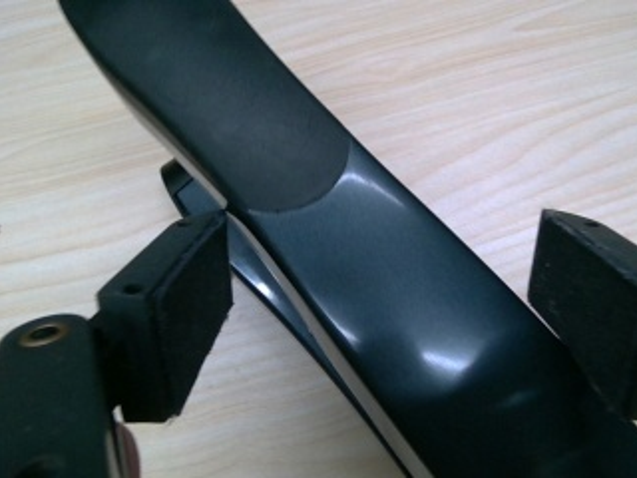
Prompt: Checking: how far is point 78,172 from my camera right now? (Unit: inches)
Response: Maybe 8.2in.

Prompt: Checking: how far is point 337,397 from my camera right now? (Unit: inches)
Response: Maybe 6.1in.

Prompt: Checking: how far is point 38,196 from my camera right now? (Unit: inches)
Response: Maybe 8.1in.

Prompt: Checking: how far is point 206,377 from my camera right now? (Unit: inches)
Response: Maybe 6.4in.

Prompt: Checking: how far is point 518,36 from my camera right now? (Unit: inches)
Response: Maybe 8.5in.

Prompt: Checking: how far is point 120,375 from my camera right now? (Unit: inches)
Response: Maybe 2.9in.

